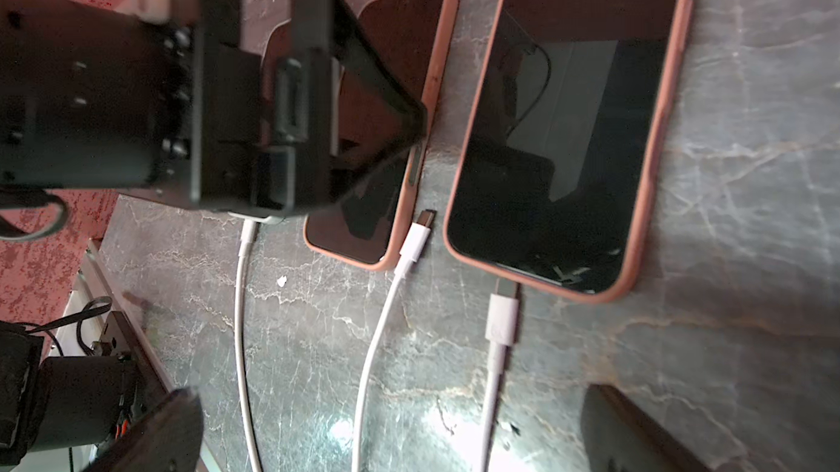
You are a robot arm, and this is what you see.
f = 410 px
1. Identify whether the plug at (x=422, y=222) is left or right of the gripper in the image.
Right.
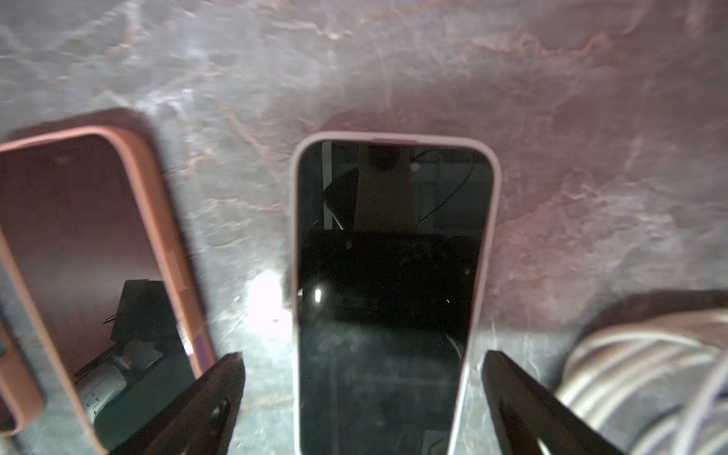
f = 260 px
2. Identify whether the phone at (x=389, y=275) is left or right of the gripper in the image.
Right.
